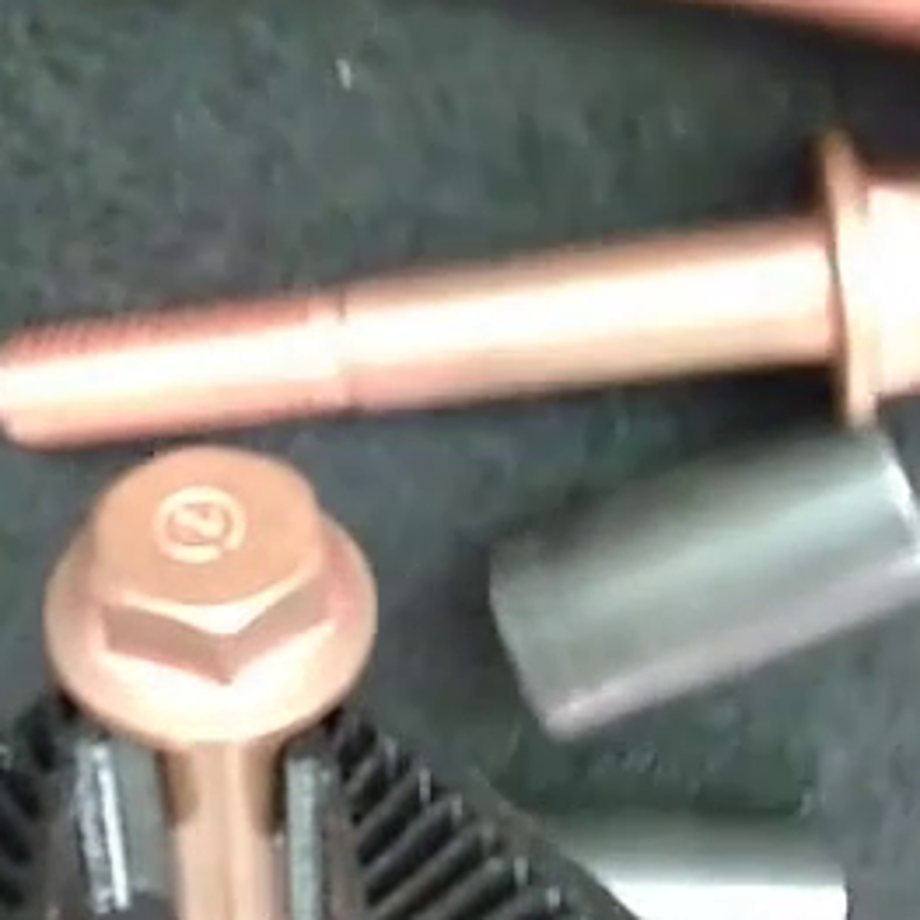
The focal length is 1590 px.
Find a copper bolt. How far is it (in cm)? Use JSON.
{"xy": [855, 285], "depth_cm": 10.8}
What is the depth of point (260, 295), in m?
0.126
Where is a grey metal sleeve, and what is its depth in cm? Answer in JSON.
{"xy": [739, 557], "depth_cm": 12.1}
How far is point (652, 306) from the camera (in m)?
0.113
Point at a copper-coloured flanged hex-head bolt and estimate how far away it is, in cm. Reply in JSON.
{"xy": [211, 606], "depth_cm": 10.6}
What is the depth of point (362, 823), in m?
0.114
